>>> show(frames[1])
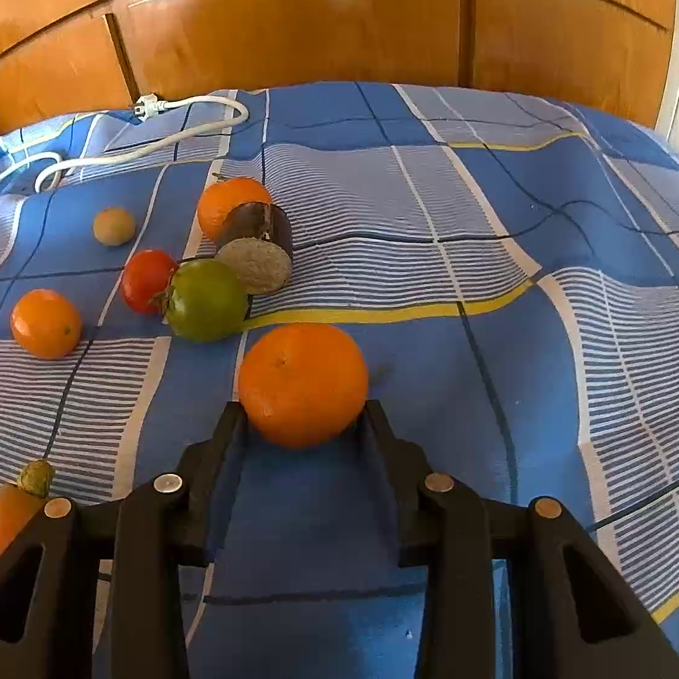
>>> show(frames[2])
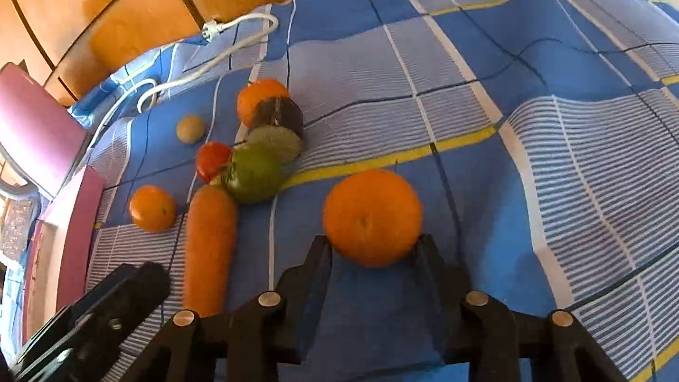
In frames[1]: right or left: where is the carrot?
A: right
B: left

B

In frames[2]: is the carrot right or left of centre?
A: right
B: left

B

